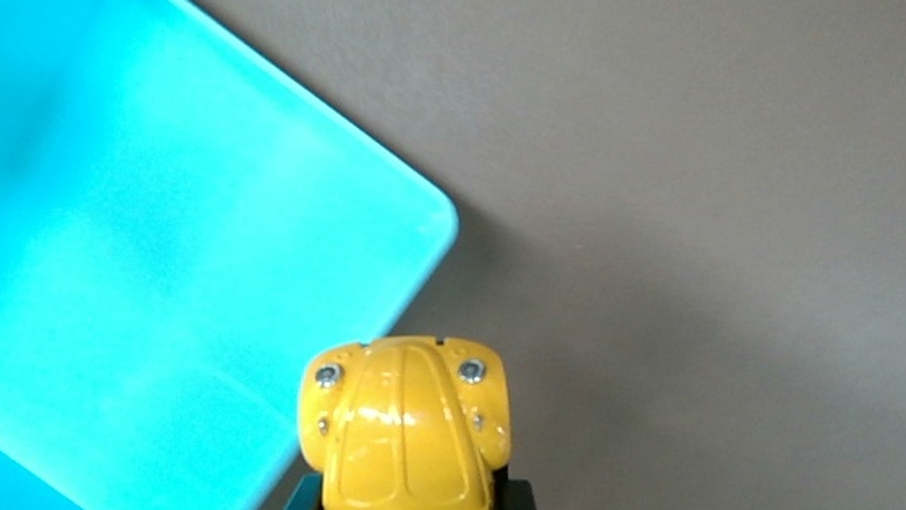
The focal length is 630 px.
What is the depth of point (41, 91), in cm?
34.1
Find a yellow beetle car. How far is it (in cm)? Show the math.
Pixel: (405, 425)
Edges: (324, 508), (492, 508)
Size in the image = 492 - 324 = 168 px
Real size ~ 3.5 cm
Distance = focal length * real size / size in the image = 630 * 3.5 / 168 = 13.1 cm
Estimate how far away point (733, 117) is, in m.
0.325
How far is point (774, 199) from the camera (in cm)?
33.1
